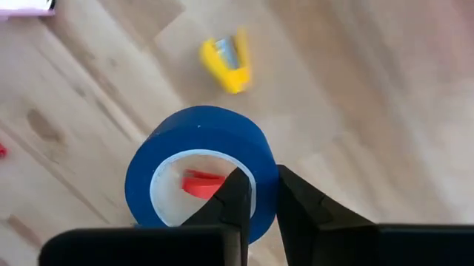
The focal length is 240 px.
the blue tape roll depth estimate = 8.4 cm.
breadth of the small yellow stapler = 3.1 cm.
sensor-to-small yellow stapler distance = 16.4 cm.
